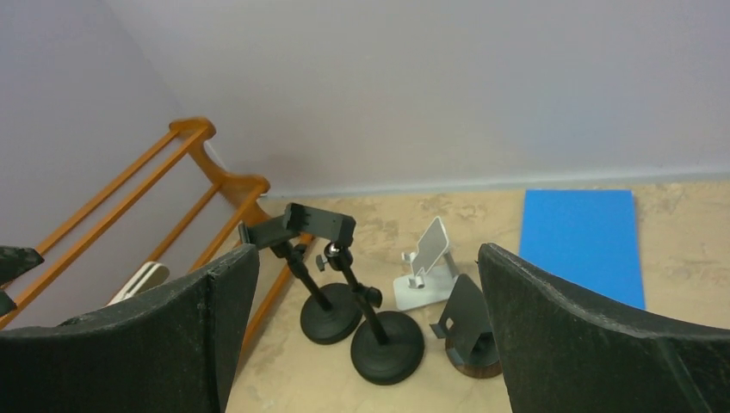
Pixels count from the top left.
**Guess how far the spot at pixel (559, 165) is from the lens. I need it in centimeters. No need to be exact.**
67 centimeters.

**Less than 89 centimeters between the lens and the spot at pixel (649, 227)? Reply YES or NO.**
YES.

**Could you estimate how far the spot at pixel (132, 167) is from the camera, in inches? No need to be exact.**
24 inches.

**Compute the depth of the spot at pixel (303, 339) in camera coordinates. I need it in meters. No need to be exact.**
0.62 meters.

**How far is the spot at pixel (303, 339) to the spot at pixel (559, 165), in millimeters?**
544 millimeters.

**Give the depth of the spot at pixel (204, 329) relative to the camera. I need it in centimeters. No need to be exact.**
10 centimeters.

